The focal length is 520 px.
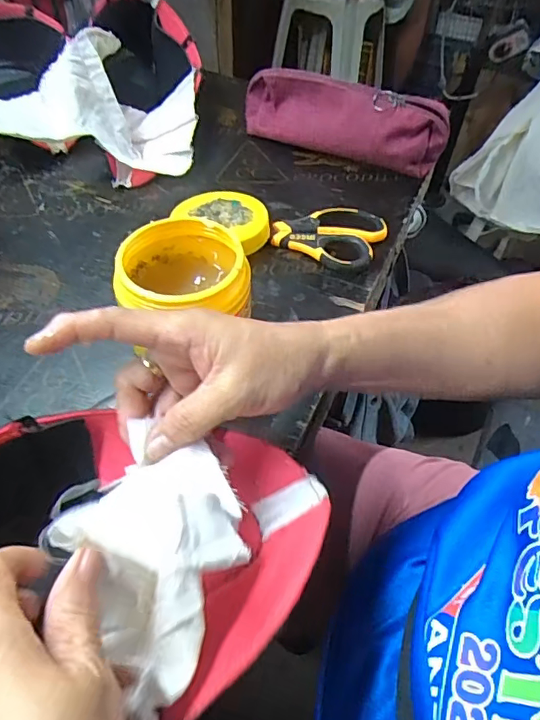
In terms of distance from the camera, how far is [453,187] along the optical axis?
113.1 cm

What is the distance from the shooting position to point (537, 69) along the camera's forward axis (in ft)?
4.168

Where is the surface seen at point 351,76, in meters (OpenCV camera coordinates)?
(0.309, -1.072, 1.951)

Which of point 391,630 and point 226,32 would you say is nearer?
point 391,630

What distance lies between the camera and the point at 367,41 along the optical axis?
5.637ft

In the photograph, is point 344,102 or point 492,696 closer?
point 492,696

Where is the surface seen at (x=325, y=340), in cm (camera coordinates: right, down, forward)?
(3.2, -1.1, 30.0)

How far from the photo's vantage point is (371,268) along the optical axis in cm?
47.5

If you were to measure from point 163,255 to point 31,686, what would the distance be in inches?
12.17

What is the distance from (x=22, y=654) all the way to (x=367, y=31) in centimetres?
190.5

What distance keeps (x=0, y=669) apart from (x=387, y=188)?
534mm

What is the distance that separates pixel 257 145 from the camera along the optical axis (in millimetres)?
603

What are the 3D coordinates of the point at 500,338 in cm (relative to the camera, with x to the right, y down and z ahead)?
(14.4, -1.3, 32.4)

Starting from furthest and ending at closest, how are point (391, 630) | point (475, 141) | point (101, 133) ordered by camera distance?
point (475, 141) > point (101, 133) > point (391, 630)

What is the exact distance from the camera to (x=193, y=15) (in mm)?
1492

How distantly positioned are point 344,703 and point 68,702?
18.8cm

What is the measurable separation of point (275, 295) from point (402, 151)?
231mm

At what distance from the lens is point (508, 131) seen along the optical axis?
1007 millimetres

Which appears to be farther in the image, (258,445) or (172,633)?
(258,445)

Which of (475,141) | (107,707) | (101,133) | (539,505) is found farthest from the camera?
(475,141)

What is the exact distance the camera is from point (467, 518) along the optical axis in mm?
286

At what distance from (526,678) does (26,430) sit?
0.813 ft

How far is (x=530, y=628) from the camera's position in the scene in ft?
0.644
